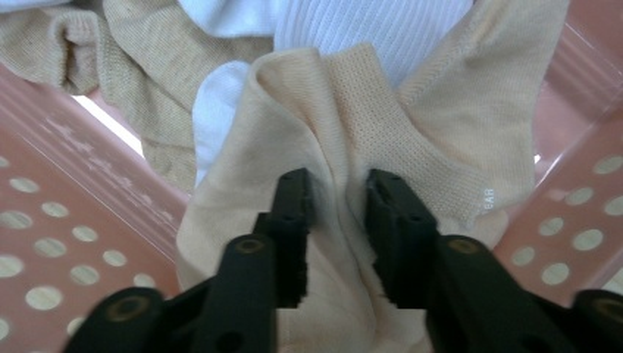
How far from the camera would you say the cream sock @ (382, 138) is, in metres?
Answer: Looks like 0.085 metres.
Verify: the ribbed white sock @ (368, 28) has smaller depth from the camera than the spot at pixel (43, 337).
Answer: no
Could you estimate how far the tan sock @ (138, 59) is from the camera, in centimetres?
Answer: I'd estimate 11.6 centimetres.
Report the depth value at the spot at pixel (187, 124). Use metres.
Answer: I'd estimate 0.123 metres.
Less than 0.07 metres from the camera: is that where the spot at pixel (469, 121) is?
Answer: no
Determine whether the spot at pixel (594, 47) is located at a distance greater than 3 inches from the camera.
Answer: yes
